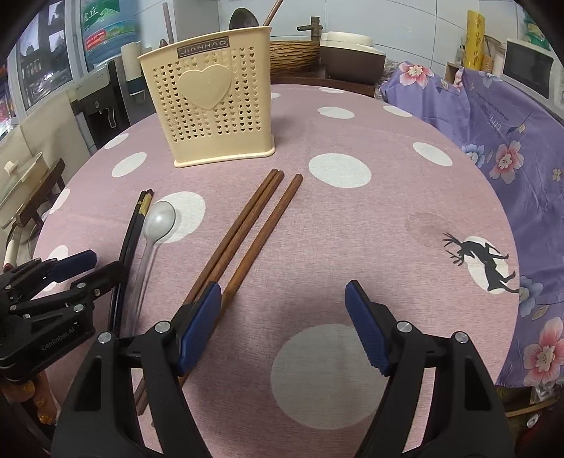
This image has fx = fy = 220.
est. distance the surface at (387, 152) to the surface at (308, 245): 19.4 cm.
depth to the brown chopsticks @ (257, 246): 16.2 cm.
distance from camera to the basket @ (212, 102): 19.2 cm.
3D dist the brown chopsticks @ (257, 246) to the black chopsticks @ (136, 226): 12.8 cm.
